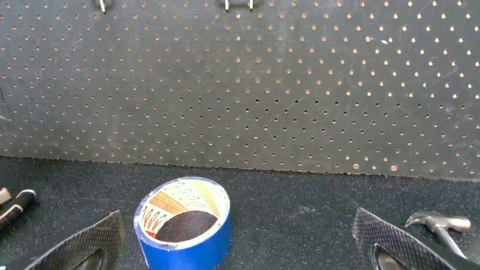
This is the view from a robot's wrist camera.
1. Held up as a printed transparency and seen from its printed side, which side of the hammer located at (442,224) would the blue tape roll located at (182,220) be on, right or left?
left
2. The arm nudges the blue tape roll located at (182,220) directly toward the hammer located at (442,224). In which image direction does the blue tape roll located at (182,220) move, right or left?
right
